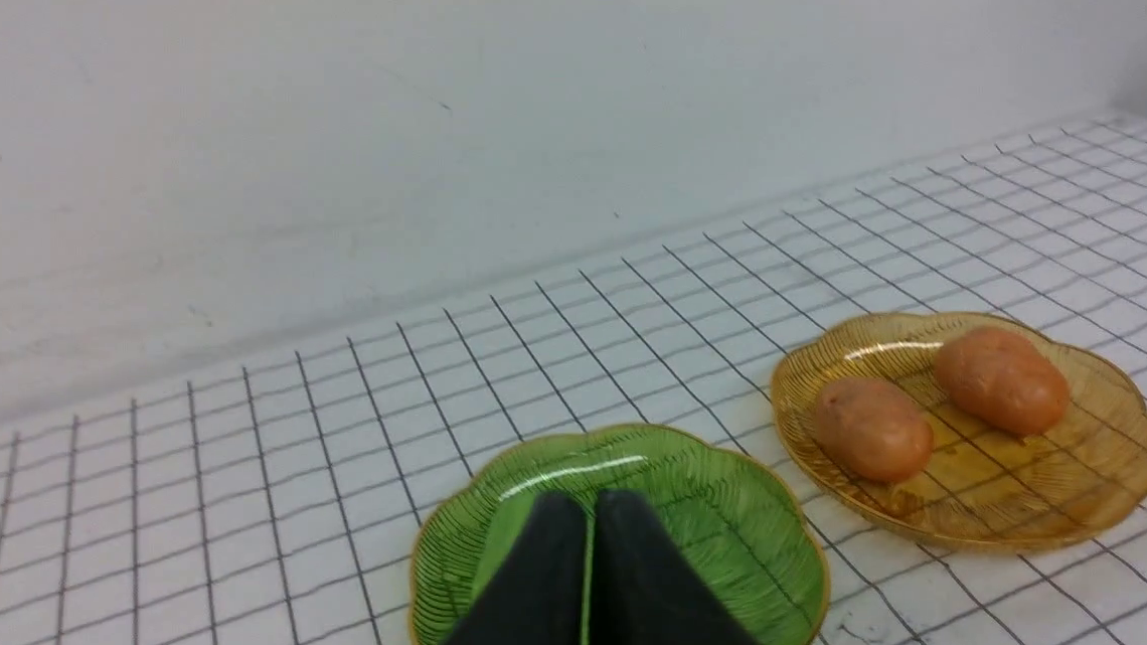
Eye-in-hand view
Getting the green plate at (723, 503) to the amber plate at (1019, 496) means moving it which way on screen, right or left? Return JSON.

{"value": "right"}

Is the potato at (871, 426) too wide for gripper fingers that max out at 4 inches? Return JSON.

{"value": false}

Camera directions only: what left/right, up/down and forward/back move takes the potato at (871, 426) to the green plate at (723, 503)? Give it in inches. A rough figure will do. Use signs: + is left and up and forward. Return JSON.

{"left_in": 4, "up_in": -2, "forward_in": 0}

